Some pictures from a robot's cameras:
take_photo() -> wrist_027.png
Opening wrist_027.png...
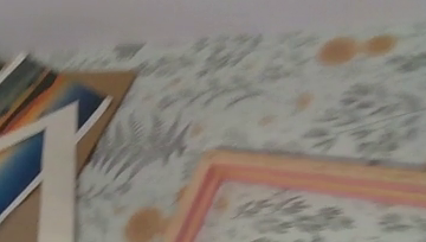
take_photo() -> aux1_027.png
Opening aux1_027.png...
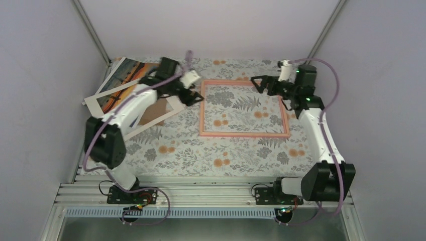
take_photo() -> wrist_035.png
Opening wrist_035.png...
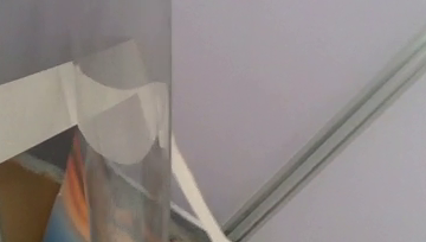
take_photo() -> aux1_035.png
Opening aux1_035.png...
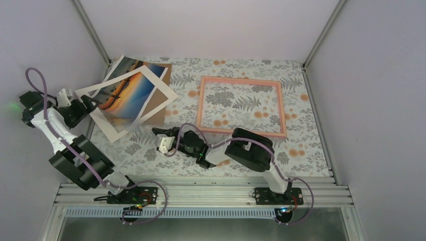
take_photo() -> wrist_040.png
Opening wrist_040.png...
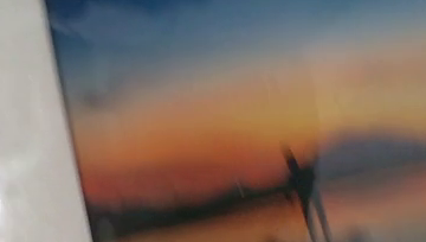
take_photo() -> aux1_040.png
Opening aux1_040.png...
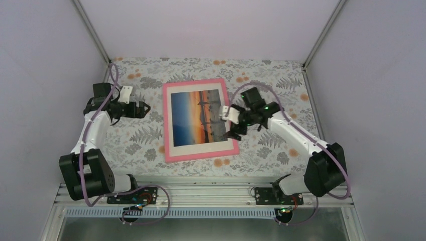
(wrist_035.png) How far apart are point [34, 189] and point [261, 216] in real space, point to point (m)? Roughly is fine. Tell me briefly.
Straight-line distance, point [34, 189] to point [261, 216]: 0.42 meters.
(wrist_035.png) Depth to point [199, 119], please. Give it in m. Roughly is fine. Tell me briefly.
The range from the camera to point [199, 119] is 0.61 meters.
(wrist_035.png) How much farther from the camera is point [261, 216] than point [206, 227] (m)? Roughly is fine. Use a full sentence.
Compared with point [206, 227], point [261, 216] is farther from the lens by 0.13 meters.
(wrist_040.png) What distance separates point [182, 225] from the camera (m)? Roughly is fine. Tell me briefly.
The depth at point [182, 225] is 0.23 meters.
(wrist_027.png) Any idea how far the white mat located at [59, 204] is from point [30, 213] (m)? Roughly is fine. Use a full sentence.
The distance from the white mat located at [59, 204] to point [30, 213] is 0.05 meters.
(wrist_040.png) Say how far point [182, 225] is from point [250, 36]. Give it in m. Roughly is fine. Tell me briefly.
From point [182, 225] to point [250, 36] it is 0.11 meters.
